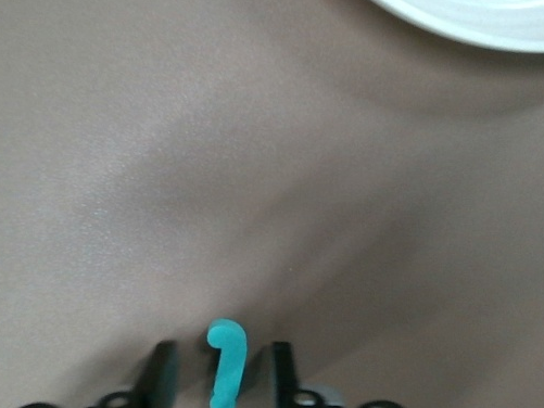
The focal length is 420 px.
Q: Is the point at (184, 56) nearer than 6.4 cm to the camera or not?
A. No
B. Yes
A: A
Q: From this vantage point, how far off is the point at (359, 94)?
A. 9.9 cm
B. 15.9 cm
A: B
Q: Along the viewing direction, how far away is the point at (453, 49)?
A. 33.4 cm
B. 16.2 cm
C. 7.9 cm
D. 3.8 cm
A: B
Q: Please estimate how far the point at (184, 56) lies from the point at (12, 54).
A. 6.1 cm
B. 62.8 cm
C. 13.3 cm
D. 28.9 cm
A: A
Q: Could you estimate how far the point at (395, 195) is from the camera?
A. 29.7 cm
B. 16.2 cm
C. 8.8 cm
A: B
Q: The point at (453, 49) from the point at (395, 195), distance?
A. 12.2 cm
B. 6.0 cm
A: B
Q: What depth does the camera see the point at (161, 21) at?
A. 30.3 cm
B. 7.5 cm
C. 61.1 cm
D. 15.1 cm
A: D
Q: Tell me the distance between the camera and the point at (27, 39).
A. 23.6 cm
B. 9.0 cm
C. 38.1 cm
D. 14.6 cm
A: D
